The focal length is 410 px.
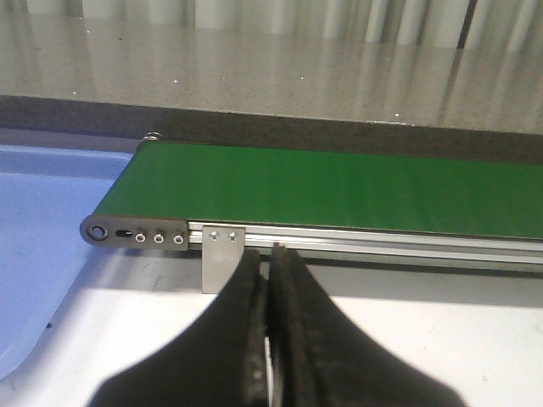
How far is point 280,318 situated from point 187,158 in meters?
0.345

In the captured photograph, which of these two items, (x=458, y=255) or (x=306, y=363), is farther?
(x=458, y=255)

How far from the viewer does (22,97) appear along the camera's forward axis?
484 millimetres

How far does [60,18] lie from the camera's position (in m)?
1.016

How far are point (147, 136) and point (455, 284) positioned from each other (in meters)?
0.355

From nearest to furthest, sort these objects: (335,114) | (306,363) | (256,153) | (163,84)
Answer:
(306,363), (256,153), (335,114), (163,84)

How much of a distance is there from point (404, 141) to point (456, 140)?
0.202 ft

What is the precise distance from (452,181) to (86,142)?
1.374 ft

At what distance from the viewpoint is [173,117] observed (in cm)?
49.5

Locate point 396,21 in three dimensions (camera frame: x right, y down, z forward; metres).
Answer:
(0.315, -0.414, 1.063)

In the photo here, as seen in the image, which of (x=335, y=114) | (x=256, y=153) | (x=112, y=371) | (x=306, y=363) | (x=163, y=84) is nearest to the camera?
(x=306, y=363)

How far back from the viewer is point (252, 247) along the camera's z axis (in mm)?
337

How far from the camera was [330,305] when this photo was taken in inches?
3.41

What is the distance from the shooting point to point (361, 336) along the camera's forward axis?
0.075 meters

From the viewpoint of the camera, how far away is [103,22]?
1.013m

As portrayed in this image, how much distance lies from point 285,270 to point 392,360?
0.041 metres

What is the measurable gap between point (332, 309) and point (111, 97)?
1.590 feet

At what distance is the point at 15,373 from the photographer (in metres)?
0.276

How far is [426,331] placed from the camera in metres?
0.336

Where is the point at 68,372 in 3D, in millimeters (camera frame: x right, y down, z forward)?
(-137, 126, 282)

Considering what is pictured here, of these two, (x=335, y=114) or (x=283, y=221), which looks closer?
(x=283, y=221)

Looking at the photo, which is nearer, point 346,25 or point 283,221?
point 283,221

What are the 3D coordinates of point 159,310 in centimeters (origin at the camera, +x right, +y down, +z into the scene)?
(-9.1, 10.1, 33.6)
